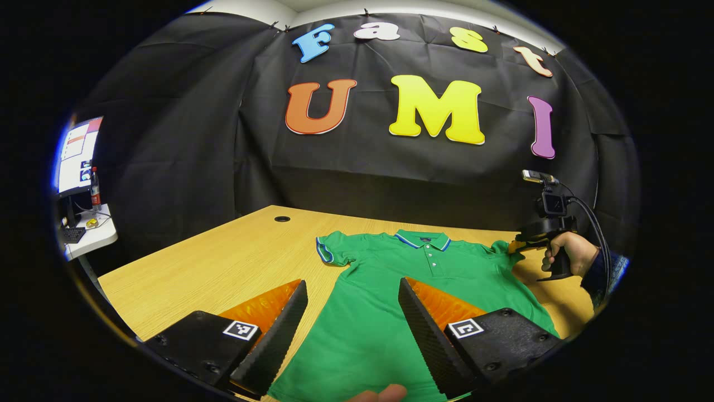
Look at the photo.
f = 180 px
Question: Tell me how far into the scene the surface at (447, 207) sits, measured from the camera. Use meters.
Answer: ~0.537 m.

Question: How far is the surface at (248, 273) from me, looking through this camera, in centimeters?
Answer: ~26.8 cm.

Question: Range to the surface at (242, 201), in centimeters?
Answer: ~71.1 cm.

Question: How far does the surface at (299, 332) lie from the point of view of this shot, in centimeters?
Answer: ~16.4 cm.

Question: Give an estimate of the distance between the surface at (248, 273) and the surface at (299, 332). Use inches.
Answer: ~6.7 in.

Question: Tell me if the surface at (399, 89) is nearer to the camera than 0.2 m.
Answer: Nope.

